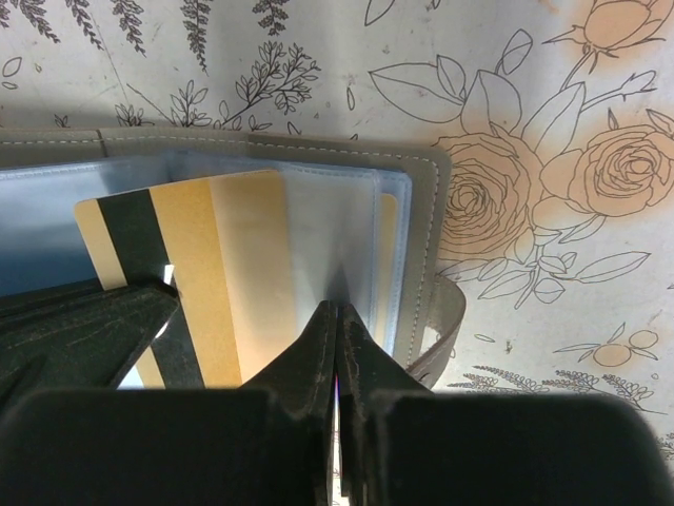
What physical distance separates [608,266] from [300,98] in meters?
0.103

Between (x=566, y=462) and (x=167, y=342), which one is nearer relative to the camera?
(x=566, y=462)

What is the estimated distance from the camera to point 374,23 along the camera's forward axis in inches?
4.43

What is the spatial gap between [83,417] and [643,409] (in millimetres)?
191

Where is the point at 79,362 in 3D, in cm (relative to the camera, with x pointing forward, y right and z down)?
(12.4, -7.1, 3.0)

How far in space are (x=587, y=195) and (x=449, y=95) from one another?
0.048 meters

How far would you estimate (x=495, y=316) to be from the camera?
6.01 inches

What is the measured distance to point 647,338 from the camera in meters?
0.147

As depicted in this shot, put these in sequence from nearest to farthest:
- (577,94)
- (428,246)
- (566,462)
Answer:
1. (566,462)
2. (577,94)
3. (428,246)

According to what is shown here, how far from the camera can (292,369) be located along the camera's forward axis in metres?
0.090

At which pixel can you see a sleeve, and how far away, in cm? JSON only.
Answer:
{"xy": [326, 227], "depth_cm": 13.5}

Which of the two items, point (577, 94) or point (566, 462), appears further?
point (577, 94)

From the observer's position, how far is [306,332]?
0.380ft

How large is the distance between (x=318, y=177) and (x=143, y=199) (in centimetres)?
4.7

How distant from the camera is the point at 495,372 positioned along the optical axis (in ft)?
0.543

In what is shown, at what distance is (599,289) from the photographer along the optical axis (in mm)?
141

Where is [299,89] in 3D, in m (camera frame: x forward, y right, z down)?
(0.124, -0.010, -0.044)

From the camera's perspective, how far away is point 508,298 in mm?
148
